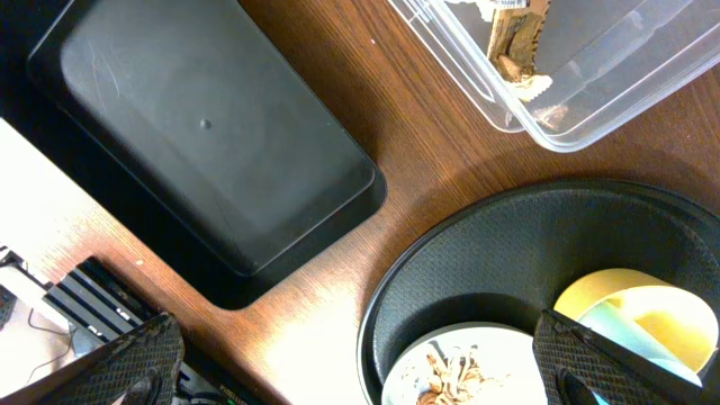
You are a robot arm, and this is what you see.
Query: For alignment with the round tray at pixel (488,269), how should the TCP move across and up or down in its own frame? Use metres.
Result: right by 0.116 and down by 0.127
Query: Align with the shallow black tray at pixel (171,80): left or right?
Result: left
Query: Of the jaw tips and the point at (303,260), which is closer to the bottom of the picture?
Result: the jaw tips
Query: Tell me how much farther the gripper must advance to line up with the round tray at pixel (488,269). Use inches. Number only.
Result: 7.9
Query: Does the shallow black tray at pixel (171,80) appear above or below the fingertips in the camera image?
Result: above
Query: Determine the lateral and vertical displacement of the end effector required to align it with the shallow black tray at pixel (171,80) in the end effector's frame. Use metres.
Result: left by 0.149 and up by 0.033
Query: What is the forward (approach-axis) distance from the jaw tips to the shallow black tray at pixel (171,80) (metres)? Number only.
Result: 0.228
